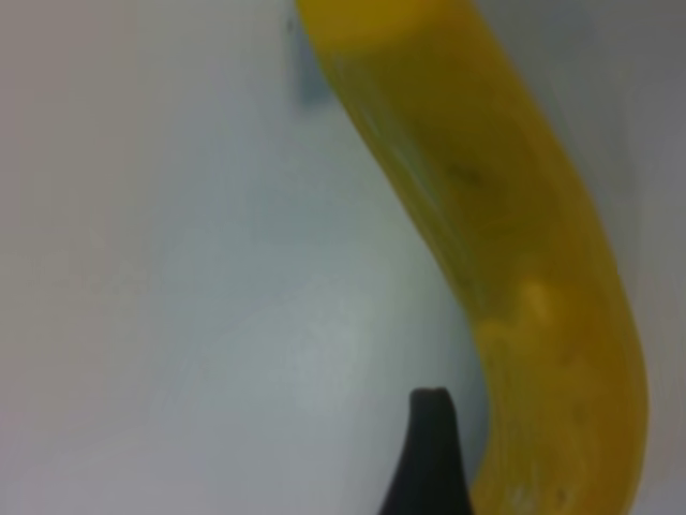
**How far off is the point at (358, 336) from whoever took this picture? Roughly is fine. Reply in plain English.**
The camera depth at the point at (358, 336) is 20 centimeters.

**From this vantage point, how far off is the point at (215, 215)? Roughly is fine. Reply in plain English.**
The camera is separated from the point at (215, 215) by 20 centimeters.

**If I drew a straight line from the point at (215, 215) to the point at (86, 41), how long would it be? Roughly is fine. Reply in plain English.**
The point at (215, 215) and the point at (86, 41) are 7 centimeters apart.

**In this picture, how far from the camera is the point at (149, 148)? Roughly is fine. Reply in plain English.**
The point at (149, 148) has a depth from the camera of 19 centimeters.

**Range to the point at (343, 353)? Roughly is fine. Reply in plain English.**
From the lens, the point at (343, 353) is about 20 centimeters away.

